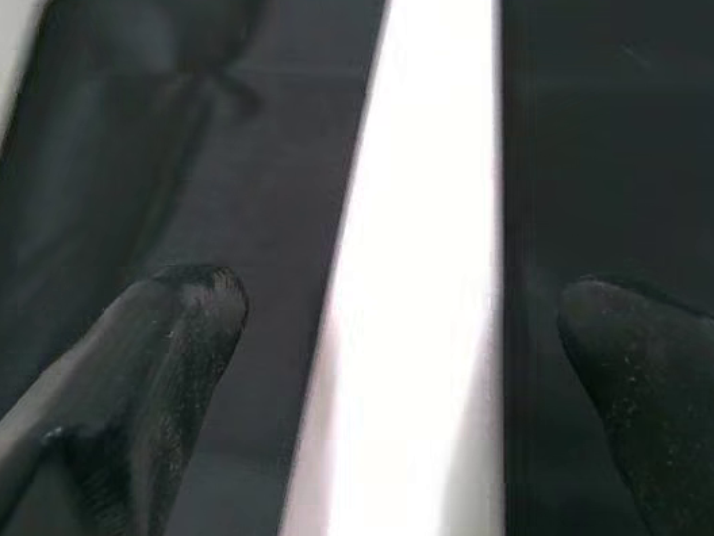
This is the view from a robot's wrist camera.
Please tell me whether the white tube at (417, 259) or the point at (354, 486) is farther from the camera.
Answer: the white tube at (417, 259)
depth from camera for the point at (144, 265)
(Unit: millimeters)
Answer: approx. 166 millimeters
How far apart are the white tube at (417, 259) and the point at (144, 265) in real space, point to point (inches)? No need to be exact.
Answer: approx. 3 inches
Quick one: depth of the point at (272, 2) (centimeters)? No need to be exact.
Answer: approx. 22 centimeters
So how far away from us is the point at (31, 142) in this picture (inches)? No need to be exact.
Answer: approx. 7 inches
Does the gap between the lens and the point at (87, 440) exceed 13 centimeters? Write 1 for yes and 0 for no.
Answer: 0
